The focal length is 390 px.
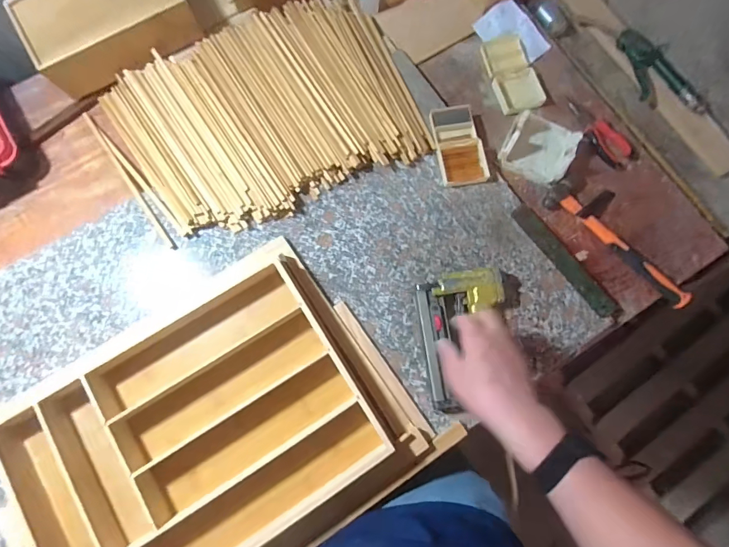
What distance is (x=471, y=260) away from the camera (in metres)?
0.642

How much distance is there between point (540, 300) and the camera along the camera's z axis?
62.9 cm

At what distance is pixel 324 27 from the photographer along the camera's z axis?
0.699m

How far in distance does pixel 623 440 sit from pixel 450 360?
122.5 cm

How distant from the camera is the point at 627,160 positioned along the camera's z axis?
70.5 cm

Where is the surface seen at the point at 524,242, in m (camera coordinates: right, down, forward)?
(0.266, -0.051, 0.651)

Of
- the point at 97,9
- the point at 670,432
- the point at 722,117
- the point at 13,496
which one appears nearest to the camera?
the point at 13,496

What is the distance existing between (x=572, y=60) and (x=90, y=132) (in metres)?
0.895

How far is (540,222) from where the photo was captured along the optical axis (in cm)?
65.2

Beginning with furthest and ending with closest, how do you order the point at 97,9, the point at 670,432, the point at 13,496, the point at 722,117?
the point at 670,432 → the point at 722,117 → the point at 97,9 → the point at 13,496

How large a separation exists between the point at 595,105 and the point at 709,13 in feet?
0.924

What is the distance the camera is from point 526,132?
2.280ft

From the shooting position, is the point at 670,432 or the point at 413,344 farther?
the point at 670,432

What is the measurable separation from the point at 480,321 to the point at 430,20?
602 millimetres

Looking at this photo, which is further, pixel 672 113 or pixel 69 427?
pixel 672 113

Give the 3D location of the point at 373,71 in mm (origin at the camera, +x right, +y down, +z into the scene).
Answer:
(15, -360, 697)

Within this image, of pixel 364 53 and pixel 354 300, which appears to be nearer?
pixel 354 300

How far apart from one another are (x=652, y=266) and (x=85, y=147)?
3.248 feet

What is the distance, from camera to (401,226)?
2.141 ft

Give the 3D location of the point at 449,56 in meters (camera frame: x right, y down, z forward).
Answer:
(0.161, -0.412, 0.742)

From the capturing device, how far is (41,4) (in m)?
0.619

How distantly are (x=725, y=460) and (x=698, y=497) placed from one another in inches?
5.80

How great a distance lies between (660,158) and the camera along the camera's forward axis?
71.8 cm
